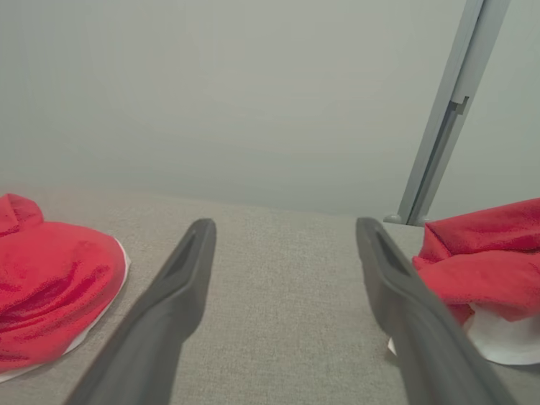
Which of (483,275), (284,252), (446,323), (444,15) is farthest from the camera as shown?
(444,15)

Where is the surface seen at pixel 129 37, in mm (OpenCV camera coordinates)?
(-234, -274, 598)

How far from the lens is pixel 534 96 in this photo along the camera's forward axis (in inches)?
24.43

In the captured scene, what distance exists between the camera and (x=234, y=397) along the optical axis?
0.207m

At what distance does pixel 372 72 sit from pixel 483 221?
1.365 feet

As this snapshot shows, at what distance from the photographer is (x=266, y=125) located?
66.5 cm

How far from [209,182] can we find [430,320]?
67.3 cm

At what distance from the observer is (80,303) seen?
8.86 inches

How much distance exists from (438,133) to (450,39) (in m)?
0.171

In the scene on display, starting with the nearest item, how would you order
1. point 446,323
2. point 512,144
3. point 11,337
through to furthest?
point 446,323 < point 11,337 < point 512,144

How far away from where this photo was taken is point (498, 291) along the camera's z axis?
21.6 cm

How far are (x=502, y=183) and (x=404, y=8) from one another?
16.16 inches

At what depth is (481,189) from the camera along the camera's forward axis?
716 mm

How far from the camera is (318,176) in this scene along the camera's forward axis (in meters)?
0.710

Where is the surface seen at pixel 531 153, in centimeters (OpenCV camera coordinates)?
(52.2, -9.8, 67.1)

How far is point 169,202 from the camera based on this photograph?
0.424 meters

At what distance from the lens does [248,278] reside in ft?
0.991

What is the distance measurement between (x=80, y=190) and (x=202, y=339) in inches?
11.14

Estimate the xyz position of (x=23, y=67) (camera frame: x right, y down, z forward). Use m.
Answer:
(-0.425, -0.234, 0.623)

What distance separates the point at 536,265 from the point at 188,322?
238mm

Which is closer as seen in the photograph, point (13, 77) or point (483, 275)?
point (483, 275)

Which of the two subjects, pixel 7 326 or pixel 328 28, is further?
pixel 328 28

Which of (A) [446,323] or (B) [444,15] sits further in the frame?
(B) [444,15]
